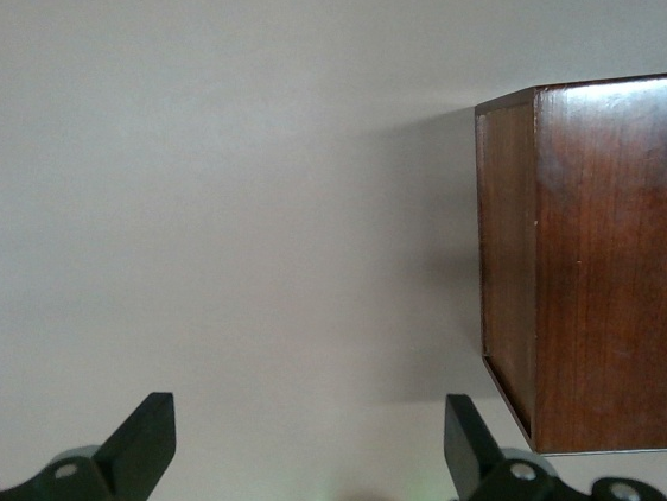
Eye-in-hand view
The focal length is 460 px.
the box at pixel [602, 265] distance to camera:
40 centimeters
depth to the spot at pixel [50, 200]:
64 centimeters
the spot at pixel [467, 32] camera distance:
56 centimeters
closer to camera (the spot at pixel [324, 138] vs the spot at pixel [324, 424]):
The spot at pixel [324, 138]
range to the spot at pixel [199, 213]:
63 centimeters
the spot at pixel [246, 464] distance from viewpoint:
71 centimeters
the spot at pixel [186, 475] distance from lens:
73 centimeters
